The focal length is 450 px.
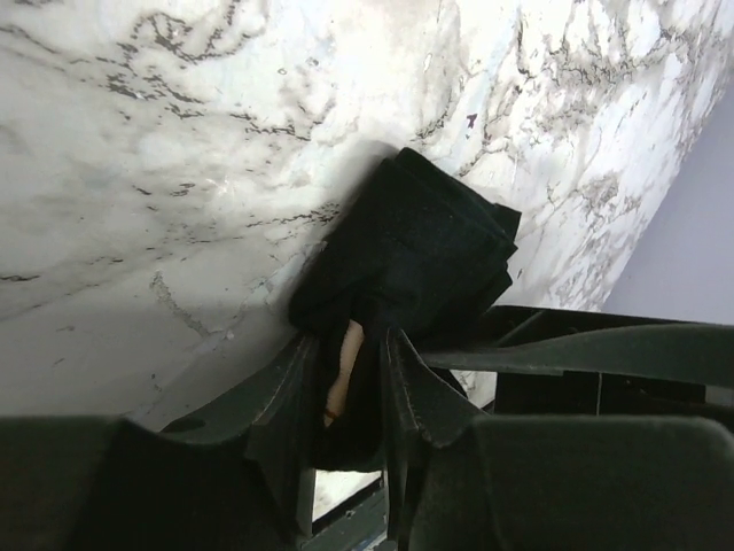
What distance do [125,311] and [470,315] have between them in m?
0.141

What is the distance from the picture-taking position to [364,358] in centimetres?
14.2

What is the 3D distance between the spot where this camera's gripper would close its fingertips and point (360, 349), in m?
0.008

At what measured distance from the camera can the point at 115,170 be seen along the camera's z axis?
0.268 ft

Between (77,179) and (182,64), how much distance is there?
0.091ft

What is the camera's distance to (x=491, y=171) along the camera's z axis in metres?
0.194

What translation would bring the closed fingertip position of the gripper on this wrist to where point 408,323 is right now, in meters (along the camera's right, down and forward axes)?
(0.021, -0.004, 0.015)

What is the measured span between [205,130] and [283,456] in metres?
0.066

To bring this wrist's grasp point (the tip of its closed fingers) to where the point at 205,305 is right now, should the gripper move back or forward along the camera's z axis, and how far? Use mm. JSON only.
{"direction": "back", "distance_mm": 36}

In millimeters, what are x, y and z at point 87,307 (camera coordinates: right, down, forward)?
(-57, 5, 90)

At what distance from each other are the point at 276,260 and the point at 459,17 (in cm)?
8.8

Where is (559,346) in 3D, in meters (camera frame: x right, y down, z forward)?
(0.071, 0.025, 0.170)

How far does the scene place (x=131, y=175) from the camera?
84mm

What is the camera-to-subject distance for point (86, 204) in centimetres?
8.1

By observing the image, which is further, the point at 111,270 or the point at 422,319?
the point at 422,319

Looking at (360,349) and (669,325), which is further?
(669,325)

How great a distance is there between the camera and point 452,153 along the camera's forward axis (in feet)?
0.537

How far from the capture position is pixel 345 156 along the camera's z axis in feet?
0.408

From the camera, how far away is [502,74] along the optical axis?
16.3 cm

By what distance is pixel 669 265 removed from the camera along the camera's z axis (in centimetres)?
64.2

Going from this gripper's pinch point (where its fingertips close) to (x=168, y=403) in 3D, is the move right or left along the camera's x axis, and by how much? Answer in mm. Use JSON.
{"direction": "left", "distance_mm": 47}

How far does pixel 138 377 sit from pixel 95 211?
0.044m

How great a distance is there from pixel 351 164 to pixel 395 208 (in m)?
0.021

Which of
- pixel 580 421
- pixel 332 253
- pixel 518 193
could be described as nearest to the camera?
pixel 580 421

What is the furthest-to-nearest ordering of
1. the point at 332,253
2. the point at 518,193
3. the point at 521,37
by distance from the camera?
the point at 518,193 > the point at 521,37 > the point at 332,253

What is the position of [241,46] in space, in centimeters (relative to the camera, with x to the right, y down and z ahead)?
(-2.5, -4.6, 8.8)

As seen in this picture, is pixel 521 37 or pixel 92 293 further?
pixel 521 37
